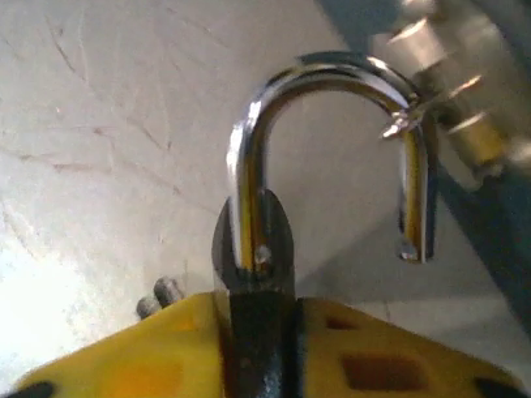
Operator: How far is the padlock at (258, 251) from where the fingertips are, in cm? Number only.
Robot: 2.1
